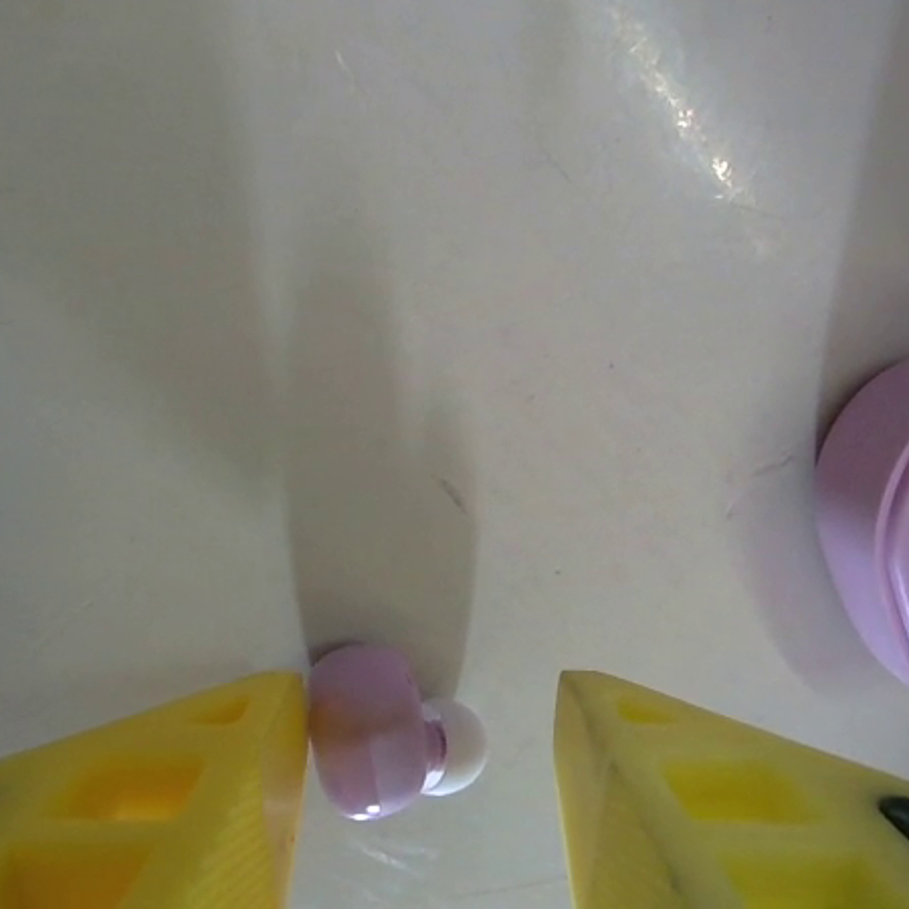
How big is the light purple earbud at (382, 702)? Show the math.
True size ≈ 1.9 cm
Edge pixels: (363, 645), (415, 797)
Apparent size = √((415 − 363)² + (797 − 645)²) = 161 px
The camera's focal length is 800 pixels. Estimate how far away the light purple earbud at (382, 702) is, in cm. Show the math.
Distance = focal length × true size ÷ apparent size = 800 × 1.9 ÷ 161 = 9.4 cm
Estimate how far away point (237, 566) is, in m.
0.095
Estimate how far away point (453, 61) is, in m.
0.086
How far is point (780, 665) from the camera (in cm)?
13.1
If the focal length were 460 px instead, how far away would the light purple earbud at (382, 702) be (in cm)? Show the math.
Distance = focal length × true size ÷ apparent size = 460 × 1.9 ÷ 161 = 5.4 cm
